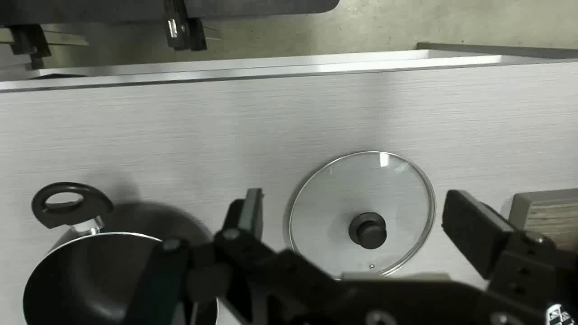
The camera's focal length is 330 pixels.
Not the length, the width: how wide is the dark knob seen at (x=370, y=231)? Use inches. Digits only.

2.3

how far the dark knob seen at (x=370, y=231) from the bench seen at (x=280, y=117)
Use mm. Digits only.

220

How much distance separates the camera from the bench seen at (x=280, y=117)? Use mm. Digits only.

481

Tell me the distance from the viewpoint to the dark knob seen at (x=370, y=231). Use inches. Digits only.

19.9

